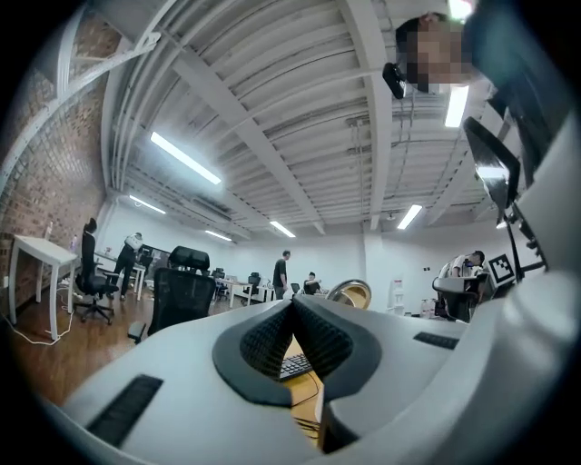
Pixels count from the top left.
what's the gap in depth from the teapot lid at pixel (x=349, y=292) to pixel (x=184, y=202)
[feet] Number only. 8.6
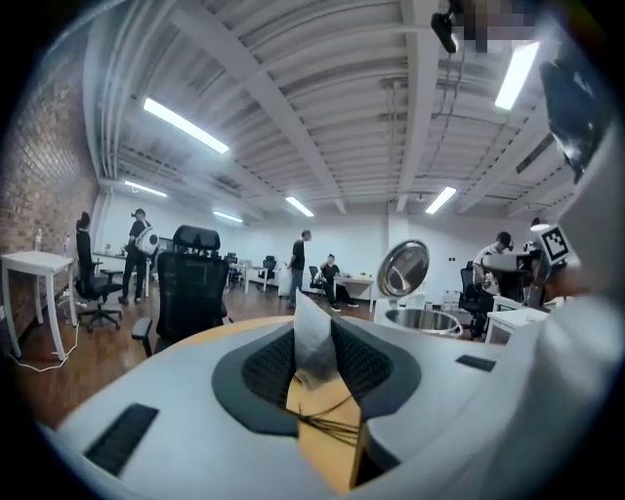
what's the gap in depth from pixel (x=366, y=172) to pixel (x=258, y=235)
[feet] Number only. 8.0
